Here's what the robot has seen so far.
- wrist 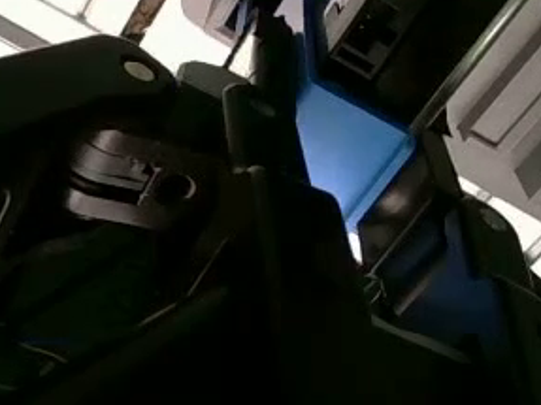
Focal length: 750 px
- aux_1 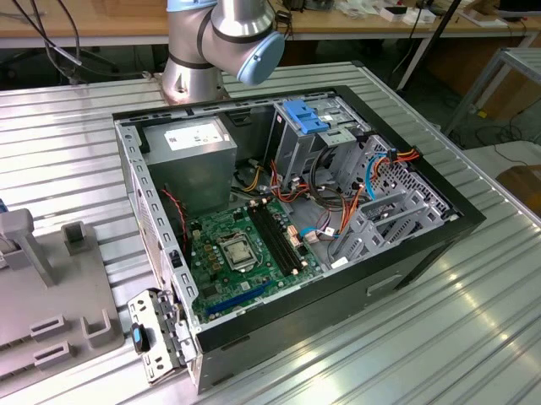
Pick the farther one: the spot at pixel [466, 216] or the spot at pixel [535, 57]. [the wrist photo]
The spot at pixel [535, 57], by depth.

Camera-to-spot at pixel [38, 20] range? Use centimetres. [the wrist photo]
Estimated at 27.8 cm.

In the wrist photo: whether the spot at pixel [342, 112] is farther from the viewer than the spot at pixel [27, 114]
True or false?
true

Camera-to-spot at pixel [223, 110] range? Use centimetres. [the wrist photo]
Its depth is about 11.3 cm.

